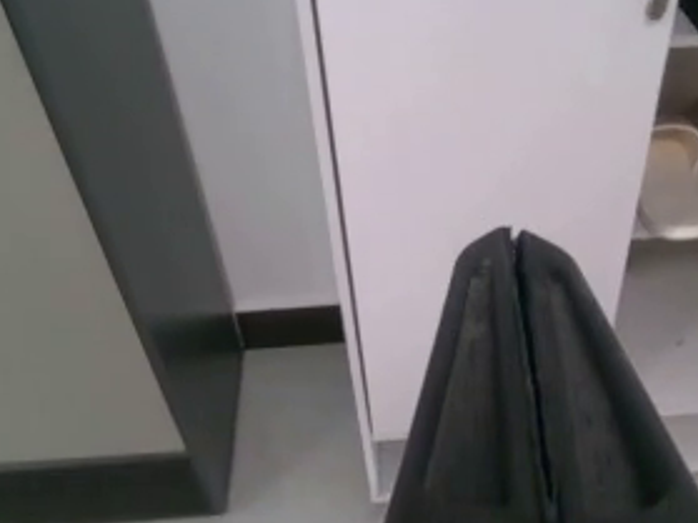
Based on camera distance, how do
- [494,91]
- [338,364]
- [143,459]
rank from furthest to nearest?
[338,364]
[143,459]
[494,91]

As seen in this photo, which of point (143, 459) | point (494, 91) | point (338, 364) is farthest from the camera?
point (338, 364)

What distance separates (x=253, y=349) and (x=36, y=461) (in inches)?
13.51

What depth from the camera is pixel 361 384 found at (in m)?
0.81

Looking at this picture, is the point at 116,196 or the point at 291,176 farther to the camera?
the point at 291,176

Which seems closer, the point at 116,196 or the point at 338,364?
the point at 116,196

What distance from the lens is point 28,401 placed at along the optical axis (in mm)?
820

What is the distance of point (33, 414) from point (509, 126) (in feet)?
1.77

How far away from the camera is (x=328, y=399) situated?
3.581ft

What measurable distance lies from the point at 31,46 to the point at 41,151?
0.08 m

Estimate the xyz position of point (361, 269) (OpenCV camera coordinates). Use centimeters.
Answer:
(1.1, 0.7, 69.9)

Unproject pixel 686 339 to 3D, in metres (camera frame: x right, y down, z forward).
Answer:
(0.397, 0.092, 0.937)

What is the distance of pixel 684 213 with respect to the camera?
2.531 feet

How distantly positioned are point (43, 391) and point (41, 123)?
0.31 m

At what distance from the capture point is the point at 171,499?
3.158 ft

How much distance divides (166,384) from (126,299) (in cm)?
12.0

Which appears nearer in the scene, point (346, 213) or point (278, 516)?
point (346, 213)

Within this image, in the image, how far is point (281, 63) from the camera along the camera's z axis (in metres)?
0.88

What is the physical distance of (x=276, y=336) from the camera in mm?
1160

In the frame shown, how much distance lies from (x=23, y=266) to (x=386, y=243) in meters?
0.29

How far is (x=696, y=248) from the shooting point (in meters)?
1.02

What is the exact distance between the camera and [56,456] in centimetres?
88.9

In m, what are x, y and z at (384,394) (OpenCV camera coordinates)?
(0.035, 0.133, 0.827)
